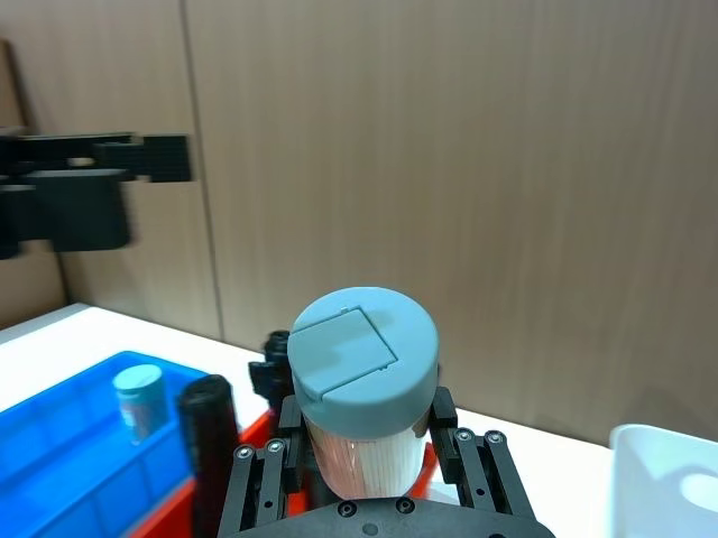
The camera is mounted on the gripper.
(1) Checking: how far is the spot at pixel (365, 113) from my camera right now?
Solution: 0.503 metres
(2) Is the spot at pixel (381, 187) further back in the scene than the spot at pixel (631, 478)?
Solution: yes
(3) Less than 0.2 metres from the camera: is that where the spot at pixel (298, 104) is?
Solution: no
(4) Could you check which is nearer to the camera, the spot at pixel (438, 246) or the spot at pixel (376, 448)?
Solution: the spot at pixel (376, 448)
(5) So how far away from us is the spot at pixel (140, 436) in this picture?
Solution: 0.478 metres
